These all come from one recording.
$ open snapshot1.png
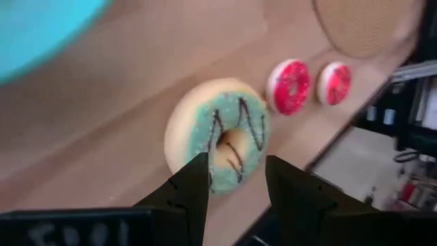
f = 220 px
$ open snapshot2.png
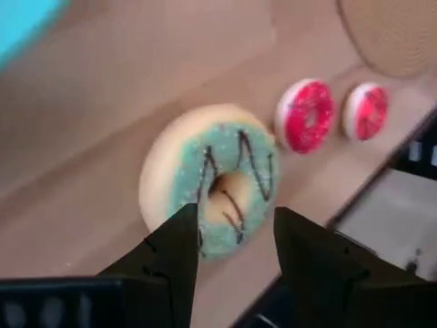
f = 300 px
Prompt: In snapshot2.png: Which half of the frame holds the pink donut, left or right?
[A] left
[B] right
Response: B

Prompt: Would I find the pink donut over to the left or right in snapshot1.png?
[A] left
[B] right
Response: B

